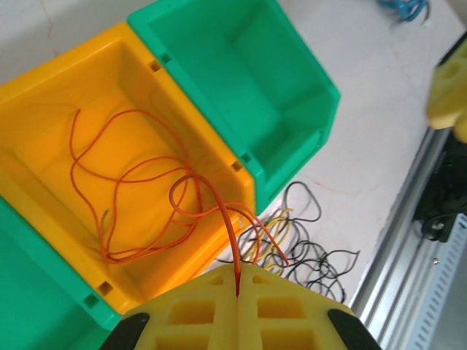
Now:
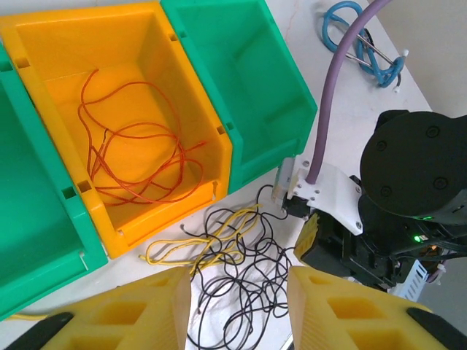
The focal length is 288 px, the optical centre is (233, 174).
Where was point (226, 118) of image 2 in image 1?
[240, 149]
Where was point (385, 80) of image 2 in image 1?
[410, 13]
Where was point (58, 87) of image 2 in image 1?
[41, 148]
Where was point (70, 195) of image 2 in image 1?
[92, 303]
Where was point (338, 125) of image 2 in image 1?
[360, 87]
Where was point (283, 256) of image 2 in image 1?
[322, 252]
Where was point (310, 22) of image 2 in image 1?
out of view
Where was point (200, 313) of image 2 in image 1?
hidden
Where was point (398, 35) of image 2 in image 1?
out of view
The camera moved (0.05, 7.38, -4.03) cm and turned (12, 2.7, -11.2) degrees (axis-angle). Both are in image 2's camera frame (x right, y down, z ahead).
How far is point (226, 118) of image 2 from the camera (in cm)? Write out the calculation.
In image 1: (240, 149)
Lens distortion: small
Corrected for the turn = (240, 149) rotated by (-12, -2.7, 11.2) degrees = (225, 210)
Disparity in y = 210 − 118 = 92 px
Pixels from centre = 210 − 174 = 36 px
Depth = (focal length × move down − pixels from centre × move ahead) / disparity = (288 × 7.38 − 36 × (-4.03)) / 92 = (2125.44 − (-145.08)) / 92 = 2270.52 / 92 = 24.7 cm
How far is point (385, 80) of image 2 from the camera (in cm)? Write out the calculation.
In image 1: (410, 13)
Lens distortion: small
Corrected for the turn = (410, 13) rotated by (-12, -2.7, 11.2) degrees = (399, 119)
Disparity in y = 119 − 80 = 39 px
Pixels from centre = 119 − 174 = -55 px
Depth = (focal length × move down − pixels from centre × move ahead) / disparity = (288 × 7.38 − (-55) × (-4.03)) / 39 = (2125.44 − 221.65) / 39 = 1903.79 / 39 = 48.8 cm
